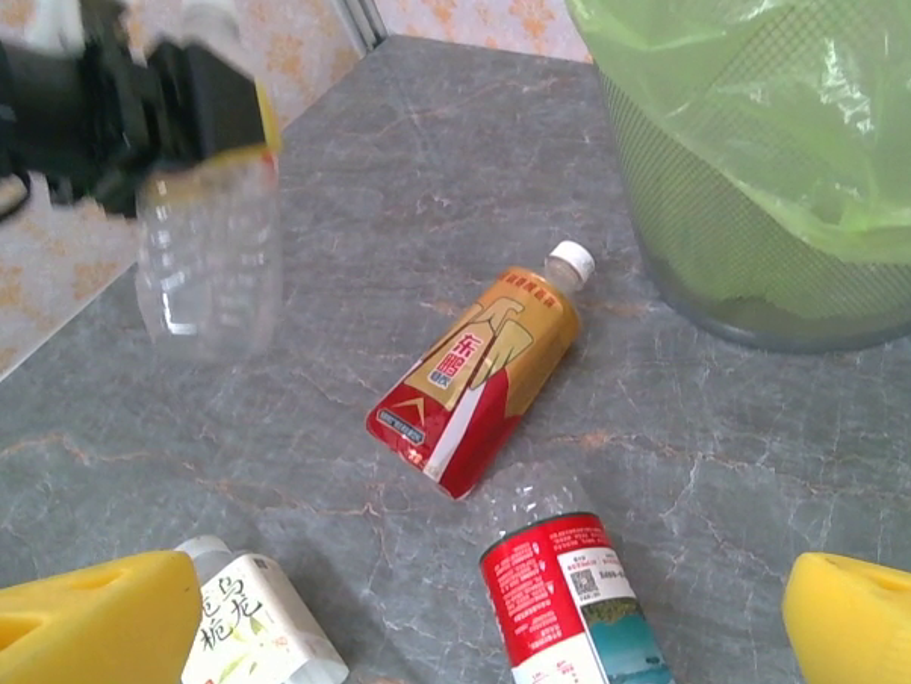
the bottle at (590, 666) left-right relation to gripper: Right
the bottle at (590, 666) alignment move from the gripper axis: Right: 4.1 centimetres / down: 14.8 centimetres
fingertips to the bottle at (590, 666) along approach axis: 9.4 centimetres
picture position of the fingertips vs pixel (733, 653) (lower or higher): Higher
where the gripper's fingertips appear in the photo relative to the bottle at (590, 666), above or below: Above
